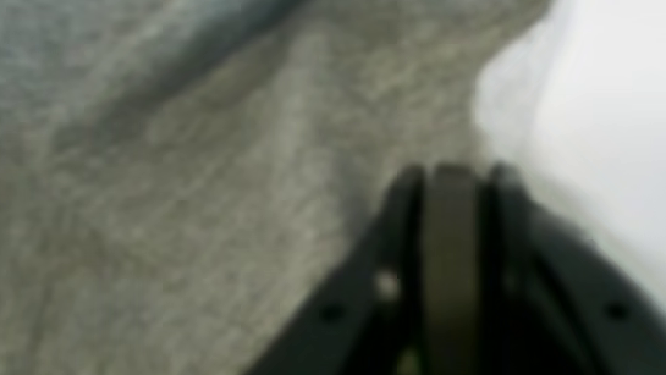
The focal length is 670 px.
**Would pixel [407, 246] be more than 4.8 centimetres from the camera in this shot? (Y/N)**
Y.

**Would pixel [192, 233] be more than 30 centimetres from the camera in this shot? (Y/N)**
N.

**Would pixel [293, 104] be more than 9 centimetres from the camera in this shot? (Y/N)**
Y.

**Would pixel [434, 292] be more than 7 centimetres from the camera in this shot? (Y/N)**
Y.

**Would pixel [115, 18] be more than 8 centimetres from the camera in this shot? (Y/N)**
Y.

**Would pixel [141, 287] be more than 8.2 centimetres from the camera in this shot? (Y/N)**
Y.

